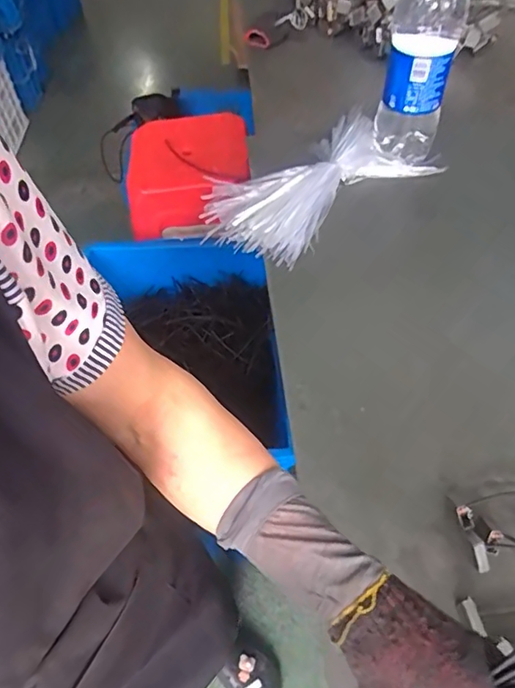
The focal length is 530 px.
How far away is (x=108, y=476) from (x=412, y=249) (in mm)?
827

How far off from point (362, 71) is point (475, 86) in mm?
256

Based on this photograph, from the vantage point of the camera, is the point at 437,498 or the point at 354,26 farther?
the point at 354,26

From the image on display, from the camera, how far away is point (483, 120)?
1126 mm

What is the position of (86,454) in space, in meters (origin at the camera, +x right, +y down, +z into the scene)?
(-0.090, 0.058, 0.270)

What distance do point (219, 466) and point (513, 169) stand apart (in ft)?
2.974

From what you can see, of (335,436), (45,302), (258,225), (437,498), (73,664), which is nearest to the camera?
(45,302)

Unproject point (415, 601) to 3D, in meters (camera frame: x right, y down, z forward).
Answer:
(0.107, 0.174, 0.351)

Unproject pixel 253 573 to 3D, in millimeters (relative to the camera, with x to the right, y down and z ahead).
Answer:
(-11, 565, 1275)

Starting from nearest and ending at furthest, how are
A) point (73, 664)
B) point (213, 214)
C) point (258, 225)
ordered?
1. point (73, 664)
2. point (258, 225)
3. point (213, 214)

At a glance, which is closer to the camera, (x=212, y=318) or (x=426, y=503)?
(x=426, y=503)

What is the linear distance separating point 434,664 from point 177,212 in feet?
3.457

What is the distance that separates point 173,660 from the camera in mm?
578

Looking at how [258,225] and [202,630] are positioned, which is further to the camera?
[258,225]

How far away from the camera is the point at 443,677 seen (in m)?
0.321

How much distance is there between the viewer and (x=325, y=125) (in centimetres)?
104.1

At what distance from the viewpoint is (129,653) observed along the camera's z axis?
433 millimetres

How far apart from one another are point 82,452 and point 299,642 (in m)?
1.107

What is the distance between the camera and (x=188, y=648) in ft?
1.959

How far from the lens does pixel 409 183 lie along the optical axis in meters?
0.964

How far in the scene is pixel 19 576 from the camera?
24.2cm

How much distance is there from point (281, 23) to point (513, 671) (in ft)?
4.660

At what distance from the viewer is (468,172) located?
1075mm
